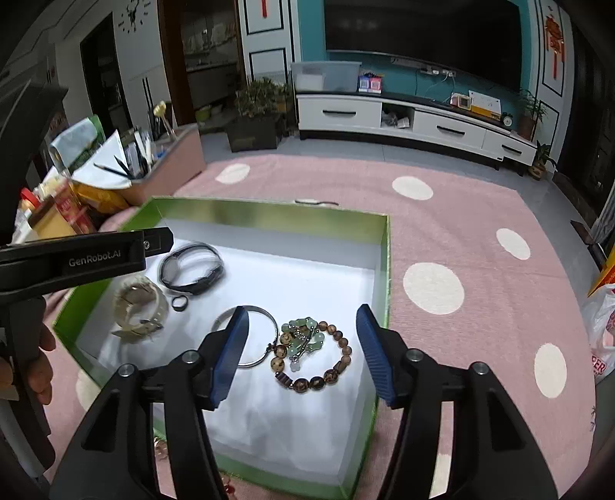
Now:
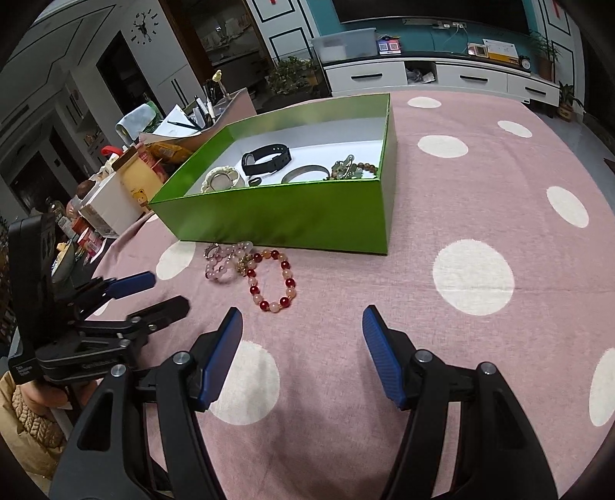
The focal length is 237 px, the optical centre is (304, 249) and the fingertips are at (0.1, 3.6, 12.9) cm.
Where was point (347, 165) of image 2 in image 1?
[303, 332]
